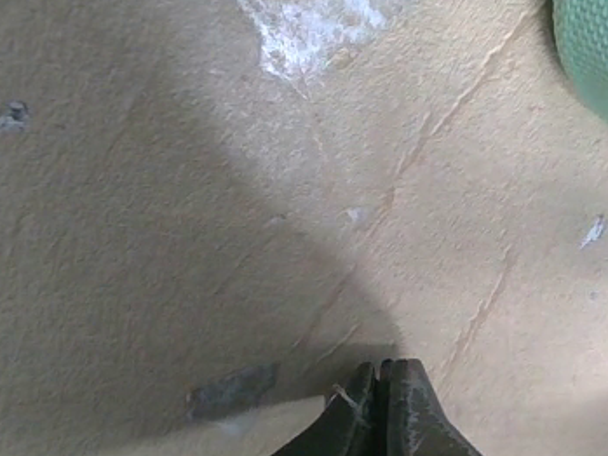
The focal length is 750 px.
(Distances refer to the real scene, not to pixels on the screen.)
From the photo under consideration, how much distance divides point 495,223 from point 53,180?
8.1 cm

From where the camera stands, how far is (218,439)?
143 mm

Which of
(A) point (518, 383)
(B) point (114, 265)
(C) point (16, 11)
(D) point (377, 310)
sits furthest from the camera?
(A) point (518, 383)

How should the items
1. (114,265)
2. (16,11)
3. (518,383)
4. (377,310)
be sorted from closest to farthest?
(16,11) < (114,265) < (377,310) < (518,383)

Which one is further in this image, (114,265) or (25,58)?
(114,265)

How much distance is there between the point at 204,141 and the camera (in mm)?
108

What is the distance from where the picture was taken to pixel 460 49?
0.385 ft

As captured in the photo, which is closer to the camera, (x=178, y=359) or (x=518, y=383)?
(x=178, y=359)

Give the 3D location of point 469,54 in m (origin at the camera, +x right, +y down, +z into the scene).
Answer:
(0.027, -0.028, 0.119)

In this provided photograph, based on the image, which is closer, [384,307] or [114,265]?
[114,265]

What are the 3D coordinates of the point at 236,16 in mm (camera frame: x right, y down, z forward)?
(-8, -27, 100)

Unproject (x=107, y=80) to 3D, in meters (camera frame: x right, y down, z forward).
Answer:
(-0.024, -0.018, 0.098)

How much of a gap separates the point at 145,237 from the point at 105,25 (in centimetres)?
3.1

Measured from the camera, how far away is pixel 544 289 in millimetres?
163

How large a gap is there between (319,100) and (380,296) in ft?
0.147

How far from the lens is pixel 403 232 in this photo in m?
0.134

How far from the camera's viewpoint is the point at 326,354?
143 millimetres

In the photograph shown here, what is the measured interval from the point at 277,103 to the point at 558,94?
0.055 meters

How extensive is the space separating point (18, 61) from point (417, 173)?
0.207 ft

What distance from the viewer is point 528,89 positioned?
0.420ft

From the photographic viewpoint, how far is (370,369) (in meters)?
0.140

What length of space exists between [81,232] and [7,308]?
1.5 centimetres

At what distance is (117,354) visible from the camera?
0.401 feet
